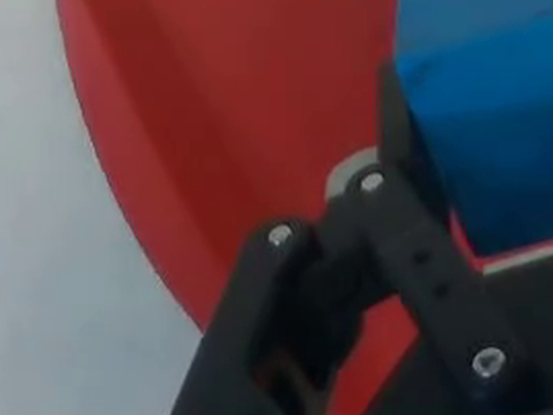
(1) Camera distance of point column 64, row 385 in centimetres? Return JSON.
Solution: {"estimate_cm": 50.0}
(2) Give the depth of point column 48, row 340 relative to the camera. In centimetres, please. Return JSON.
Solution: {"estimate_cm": 48.6}
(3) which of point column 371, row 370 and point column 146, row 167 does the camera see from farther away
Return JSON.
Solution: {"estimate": "point column 371, row 370"}
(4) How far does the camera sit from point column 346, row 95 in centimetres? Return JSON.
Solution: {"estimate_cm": 39.5}
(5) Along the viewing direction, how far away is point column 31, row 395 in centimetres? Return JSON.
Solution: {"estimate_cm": 50.5}
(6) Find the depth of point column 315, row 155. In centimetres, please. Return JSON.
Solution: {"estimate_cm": 40.9}
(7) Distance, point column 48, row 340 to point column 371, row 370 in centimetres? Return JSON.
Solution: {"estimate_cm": 12.4}
